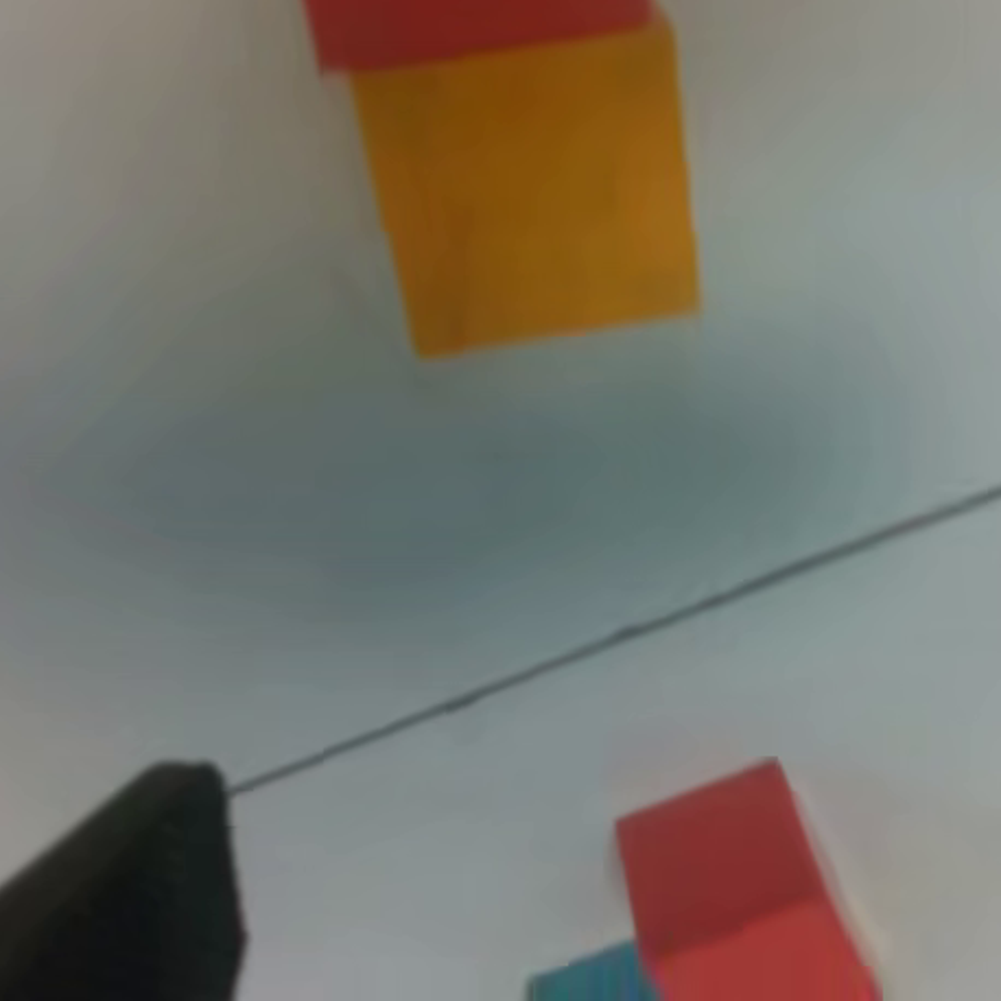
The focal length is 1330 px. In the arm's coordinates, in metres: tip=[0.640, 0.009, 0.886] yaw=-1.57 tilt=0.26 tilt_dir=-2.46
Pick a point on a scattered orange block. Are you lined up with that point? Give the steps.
Scattered orange block: pixel (527, 169)
Going straight down, the gripper lands at: (486, 268)
Offset right in the image ≈ 0.002 m
Offset up in the image ≈ 0.031 m
Image right, in the arm's axes = (cos(yaw), sin(yaw)) = (cos(-1.57), sin(-1.57)) = (0.001, -1.000)
Image up, in the arm's axes = (-sin(yaw), cos(yaw)) = (1.000, 0.001)
Move = offset right × image right + offset up × image up = 0.002 × (0.001, -1.000) + 0.031 × (1.000, 0.001) = (0.031, -0.002) m
Target = tip + move = (0.640, 0.009) + (0.031, -0.002) = (0.671, 0.007) m
Length of the move = √(0.031² + (-0.002)²) = 0.031 m
Lined up (within 0.02 m)? 0.031 ≥ 0.02, so no
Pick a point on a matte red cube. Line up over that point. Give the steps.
Matte red cube: pixel (381, 7)
Going straight down, the gripper lands at: (486, 268)
Offset right in the image ≈ -0.015 m
Offset up in the image ≈ 0.050 m
Image right, in the arm's axes = (cos(yaw), sin(yaw)) = (cos(-1.57), sin(-1.57)) = (0.001, -1.000)
Image up, in the arm's axes = (-sin(yaw), cos(yaw)) = (1.000, 0.001)
Move = offset right × image right + offset up × image up = -0.015 × (0.001, -1.000) + 0.050 × (1.000, 0.001) = (0.050, 0.015) m
Target = tip + move = (0.640, 0.009) + (0.050, 0.015) = (0.690, 0.024) m
Length of the move = √(0.050² + 0.015²) = 0.052 m
Lined up before moving (within 0.02 m)? 0.052 ≥ 0.02, so no
